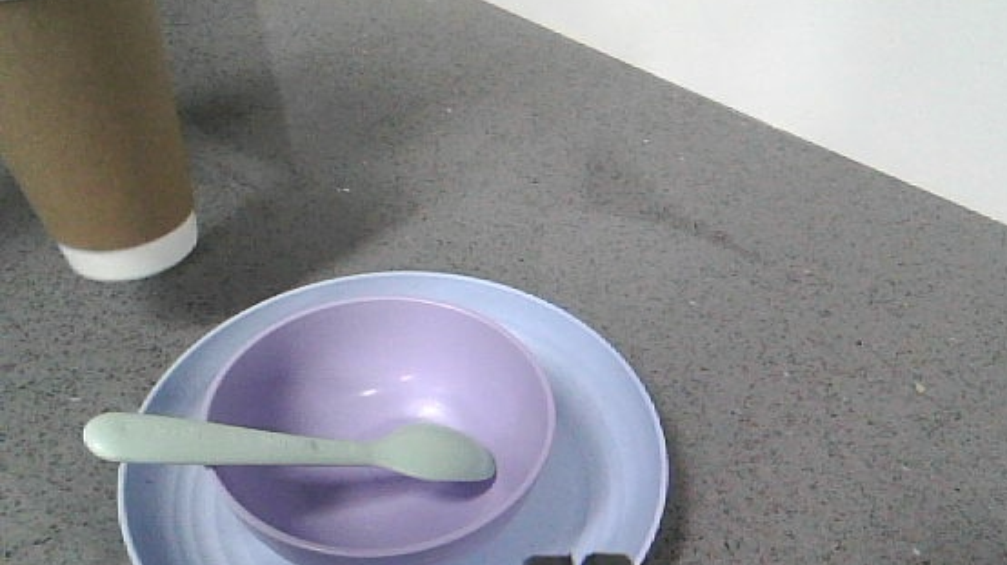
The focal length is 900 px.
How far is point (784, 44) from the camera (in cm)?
61.0
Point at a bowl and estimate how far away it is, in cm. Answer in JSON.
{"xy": [357, 369], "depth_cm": 40.4}
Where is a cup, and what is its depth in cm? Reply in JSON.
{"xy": [91, 133], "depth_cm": 34.3}
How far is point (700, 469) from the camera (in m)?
0.41
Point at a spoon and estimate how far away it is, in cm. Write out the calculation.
Pixel: (422, 451)
Edges: (84, 429), (492, 455)
Apparent size = √((492 − 84)² + (455 − 429)²) = 409 px
Physical size ≈ 15.2 cm
Distance = focal length × physical size / apparent size = 900 × 15.2 / 409 = 33.4 cm
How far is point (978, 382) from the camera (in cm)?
48.0
